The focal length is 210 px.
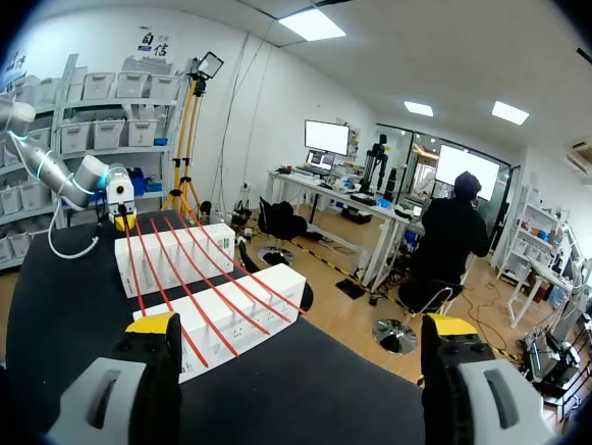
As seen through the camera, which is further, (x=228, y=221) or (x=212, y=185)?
(x=212, y=185)

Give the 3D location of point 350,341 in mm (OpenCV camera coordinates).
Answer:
(360, 801, 1260)

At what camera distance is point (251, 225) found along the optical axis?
2790 millimetres

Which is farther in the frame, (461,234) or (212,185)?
(212,185)

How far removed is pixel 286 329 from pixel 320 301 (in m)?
1.342

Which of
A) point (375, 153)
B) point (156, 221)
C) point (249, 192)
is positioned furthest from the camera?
point (375, 153)

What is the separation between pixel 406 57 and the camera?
1872 millimetres

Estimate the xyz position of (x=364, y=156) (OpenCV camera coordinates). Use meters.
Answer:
(1.946, -1.889, 5.742)

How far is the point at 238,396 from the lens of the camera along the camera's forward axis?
0.733ft

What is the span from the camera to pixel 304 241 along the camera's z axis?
8.766ft

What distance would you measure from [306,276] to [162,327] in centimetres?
193.7

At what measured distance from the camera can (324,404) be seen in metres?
0.230

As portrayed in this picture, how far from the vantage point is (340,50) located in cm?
225.0

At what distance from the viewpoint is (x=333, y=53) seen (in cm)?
240.6

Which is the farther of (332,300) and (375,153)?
(375,153)

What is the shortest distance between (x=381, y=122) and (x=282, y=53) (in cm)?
391.1

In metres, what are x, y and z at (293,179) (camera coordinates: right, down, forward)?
(-0.023, -0.466, 2.285)

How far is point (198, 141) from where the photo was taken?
225.2 cm

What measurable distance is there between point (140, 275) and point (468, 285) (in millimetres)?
3339

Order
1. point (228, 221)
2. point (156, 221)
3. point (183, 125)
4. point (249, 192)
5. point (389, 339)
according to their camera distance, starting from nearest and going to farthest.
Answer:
point (156, 221), point (389, 339), point (183, 125), point (228, 221), point (249, 192)

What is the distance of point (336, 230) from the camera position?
3.323 metres

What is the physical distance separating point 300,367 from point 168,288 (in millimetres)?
320

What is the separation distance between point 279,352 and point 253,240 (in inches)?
85.65
